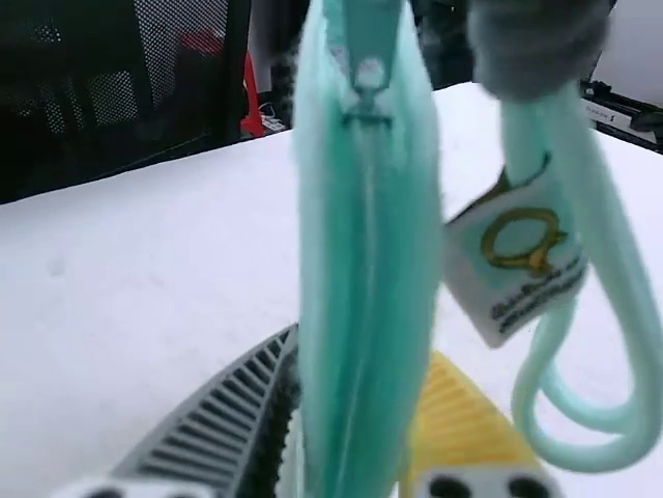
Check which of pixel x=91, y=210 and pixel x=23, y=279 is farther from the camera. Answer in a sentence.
Pixel x=91, y=210 sits farther back.
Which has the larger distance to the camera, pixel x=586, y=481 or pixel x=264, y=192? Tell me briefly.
Probably pixel x=264, y=192.
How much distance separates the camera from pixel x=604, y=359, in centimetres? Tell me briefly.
Depth: 30.6 centimeters.
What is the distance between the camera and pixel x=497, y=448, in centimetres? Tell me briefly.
8.9 centimeters.
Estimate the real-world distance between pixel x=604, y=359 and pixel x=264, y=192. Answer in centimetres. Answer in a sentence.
I'd say 30.9 centimeters.
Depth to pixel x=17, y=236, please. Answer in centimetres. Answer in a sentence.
It's 38.6 centimeters away.
